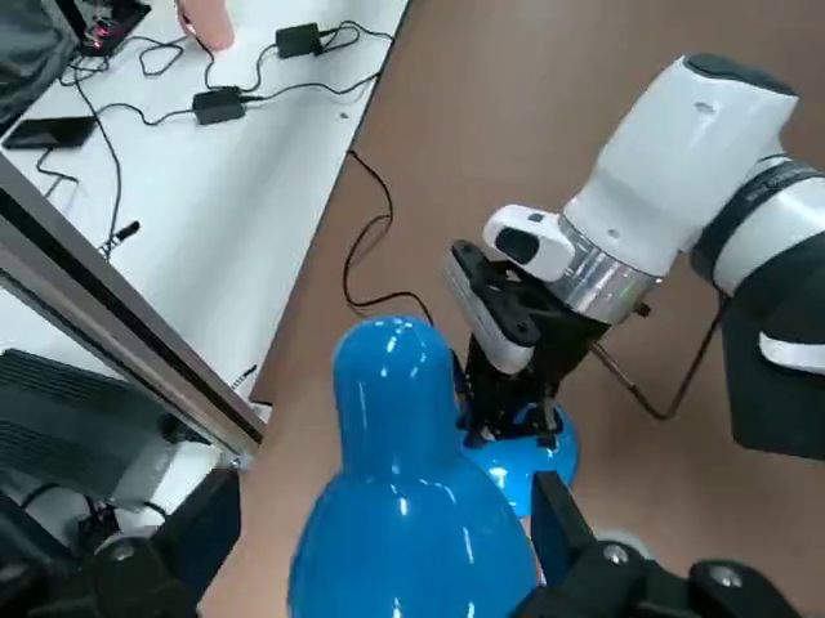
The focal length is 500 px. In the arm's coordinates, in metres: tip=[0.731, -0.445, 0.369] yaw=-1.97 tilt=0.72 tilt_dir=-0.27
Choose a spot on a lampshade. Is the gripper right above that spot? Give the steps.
Lampshade: at (413, 527)
Spot straight below the gripper: (402, 502)
Error right in the image ≈ 0.003 m
Error up in the image ≈ -0.008 m
Image right, in the arm's axes = (cos(yaw), sin(yaw)) = (cos(-1.97), sin(-1.97)) = (-0.389, -0.921)
Image up, in the arm's axes = (-sin(yaw), cos(yaw)) = (0.921, -0.389)
Move = error right * image right + error up * image up = 0.003 * (-0.389, -0.921) + (-0.008) * (0.921, -0.389) = (-0.009, 0.000) m
Goal = tip + move = (0.731, -0.445) + (-0.009, 0.000) = (0.722, -0.445) m
Distance to move = sqrt((-0.009)^2 + 0.000^2) = 0.009 m
Lined up (within 0.02 m)? 0.009 < 0.02, so yes
